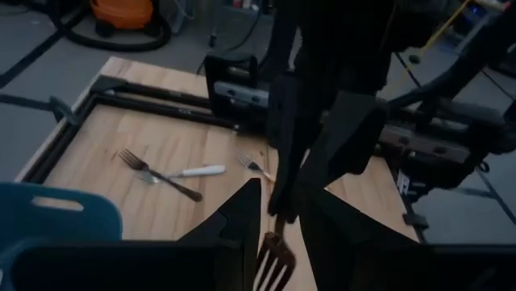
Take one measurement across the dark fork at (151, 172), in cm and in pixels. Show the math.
Real size ≈ 18.5 cm
Edges: (118, 152), (199, 201)
Size in pixels = √((199 − 118)² + (201 − 152)²) = 95 px
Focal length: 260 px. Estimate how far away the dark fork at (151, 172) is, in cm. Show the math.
Distance = focal length × real size ÷ size in pixels = 260 × 18.5 ÷ 95 = 50.6 cm
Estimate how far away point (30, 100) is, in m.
1.56
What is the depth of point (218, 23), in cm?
259.2
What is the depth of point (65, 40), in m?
2.03
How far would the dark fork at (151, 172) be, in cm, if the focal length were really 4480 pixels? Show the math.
Distance = focal length × real size ÷ size in pixels = 4480 × 18.5 ÷ 95 = 872.4 cm
